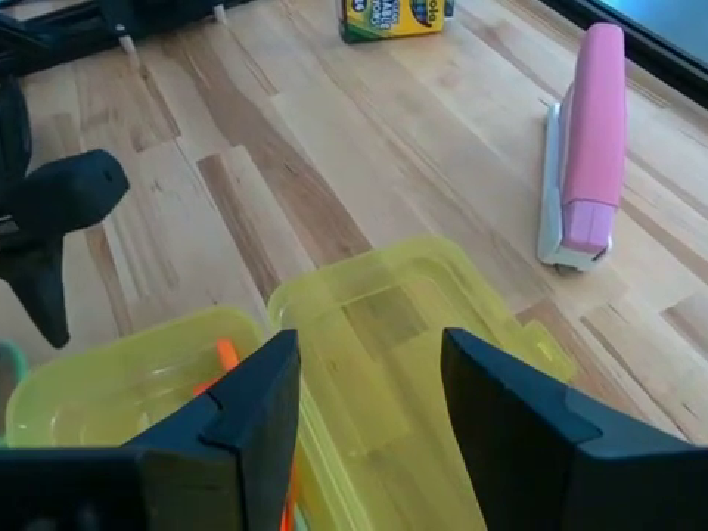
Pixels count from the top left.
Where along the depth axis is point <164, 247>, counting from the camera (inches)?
14.2 inches
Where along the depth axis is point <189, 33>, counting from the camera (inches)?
20.6 inches
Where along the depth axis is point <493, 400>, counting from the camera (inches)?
3.1 inches
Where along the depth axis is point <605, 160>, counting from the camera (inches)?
12.4 inches
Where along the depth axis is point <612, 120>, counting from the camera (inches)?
12.8 inches
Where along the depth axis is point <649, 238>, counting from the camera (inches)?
13.9 inches
